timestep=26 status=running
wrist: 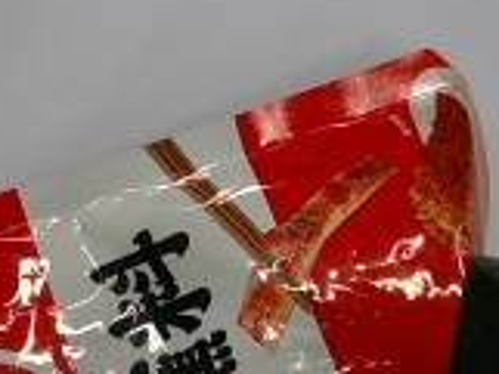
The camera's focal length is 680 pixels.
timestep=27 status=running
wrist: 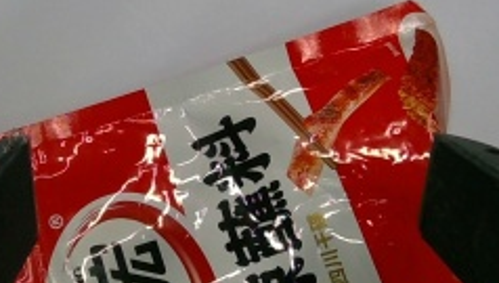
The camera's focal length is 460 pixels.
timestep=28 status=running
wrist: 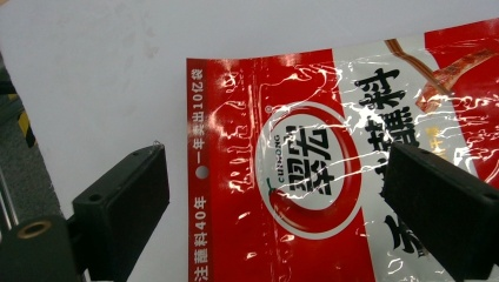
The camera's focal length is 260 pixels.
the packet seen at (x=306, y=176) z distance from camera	15.7 centimeters.
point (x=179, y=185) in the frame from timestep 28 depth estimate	17.5 centimeters.
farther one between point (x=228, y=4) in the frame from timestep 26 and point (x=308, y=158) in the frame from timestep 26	Point (x=228, y=4) in the frame from timestep 26.
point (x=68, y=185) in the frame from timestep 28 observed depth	19.1 centimeters.
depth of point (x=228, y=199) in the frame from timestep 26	16.7 centimeters.
